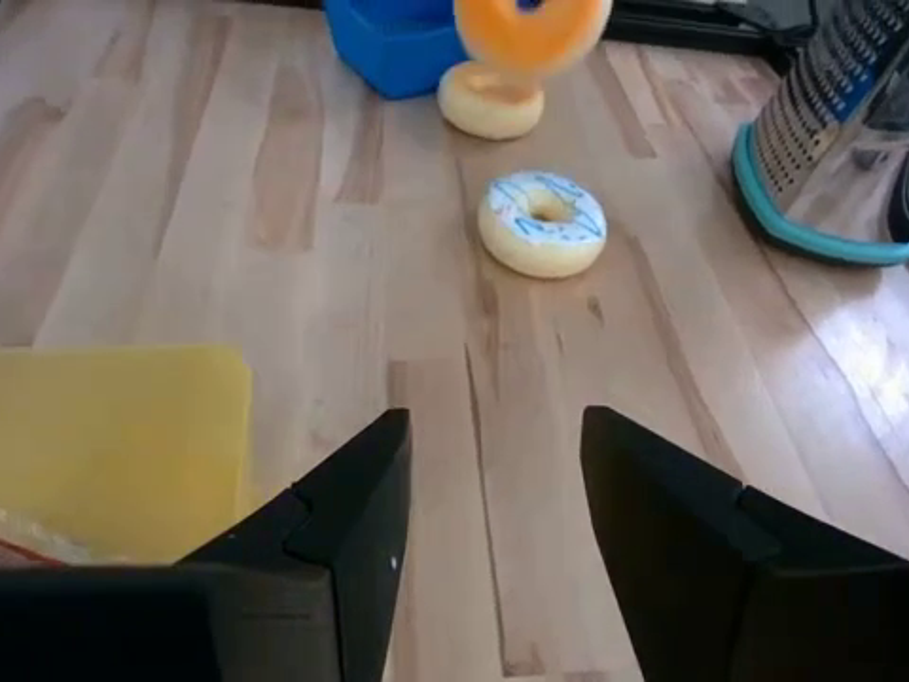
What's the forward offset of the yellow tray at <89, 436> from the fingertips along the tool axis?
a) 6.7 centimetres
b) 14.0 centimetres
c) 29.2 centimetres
b)
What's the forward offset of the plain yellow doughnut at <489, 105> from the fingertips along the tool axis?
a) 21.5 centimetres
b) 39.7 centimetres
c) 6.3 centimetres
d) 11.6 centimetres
b)
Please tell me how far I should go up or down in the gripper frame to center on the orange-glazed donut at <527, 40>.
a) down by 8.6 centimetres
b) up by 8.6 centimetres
b)
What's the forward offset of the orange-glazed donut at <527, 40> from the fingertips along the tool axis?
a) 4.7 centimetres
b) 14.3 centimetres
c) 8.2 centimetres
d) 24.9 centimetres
d)
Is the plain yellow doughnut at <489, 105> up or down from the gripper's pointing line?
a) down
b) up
b)
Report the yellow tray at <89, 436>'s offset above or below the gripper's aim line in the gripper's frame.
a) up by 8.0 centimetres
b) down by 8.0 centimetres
b)
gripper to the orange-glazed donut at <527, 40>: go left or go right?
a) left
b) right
b)
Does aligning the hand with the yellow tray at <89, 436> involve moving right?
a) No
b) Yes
a)
